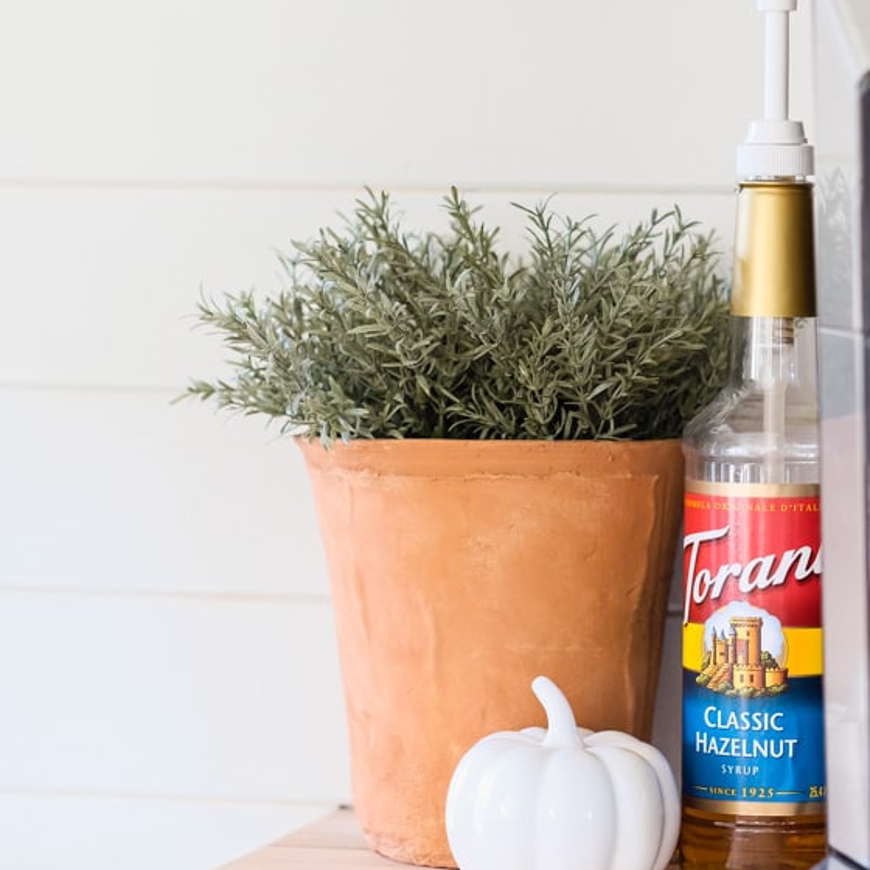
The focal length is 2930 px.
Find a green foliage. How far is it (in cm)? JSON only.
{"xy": [477, 328], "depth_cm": 128.3}
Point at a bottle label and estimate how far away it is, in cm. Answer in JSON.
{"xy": [754, 650], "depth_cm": 123.9}
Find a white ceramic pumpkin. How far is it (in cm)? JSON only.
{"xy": [563, 810], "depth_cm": 122.4}
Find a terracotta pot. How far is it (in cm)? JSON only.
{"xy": [488, 602], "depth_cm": 128.1}
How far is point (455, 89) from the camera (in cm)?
142.2
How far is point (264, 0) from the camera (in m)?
1.436
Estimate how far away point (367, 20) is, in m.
1.427
